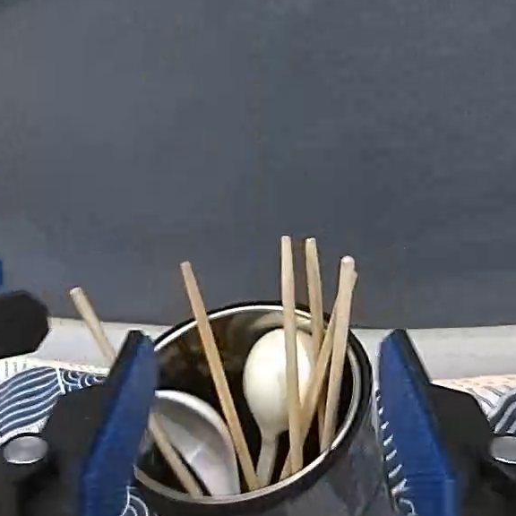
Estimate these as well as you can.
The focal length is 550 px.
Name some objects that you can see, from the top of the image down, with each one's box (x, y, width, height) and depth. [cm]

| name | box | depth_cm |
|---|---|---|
| wooden chopstick | [321, 256, 36, 199] | 20.4 |
| white spoon | [243, 328, 69, 158] | 23.7 |
| white spoon | [152, 390, 89, 107] | 22.4 |

